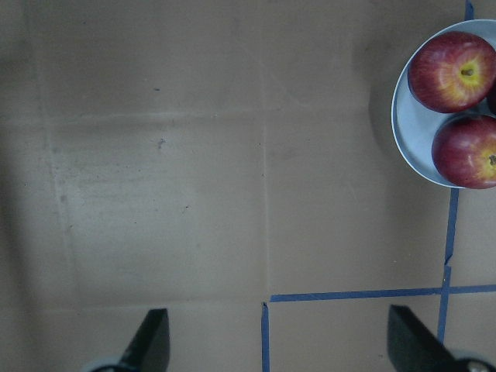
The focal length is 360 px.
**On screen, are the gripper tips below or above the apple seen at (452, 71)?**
below

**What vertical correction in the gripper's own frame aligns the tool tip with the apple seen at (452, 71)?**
0.146 meters up

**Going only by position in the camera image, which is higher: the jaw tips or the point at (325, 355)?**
the jaw tips

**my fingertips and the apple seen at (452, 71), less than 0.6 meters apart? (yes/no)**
yes

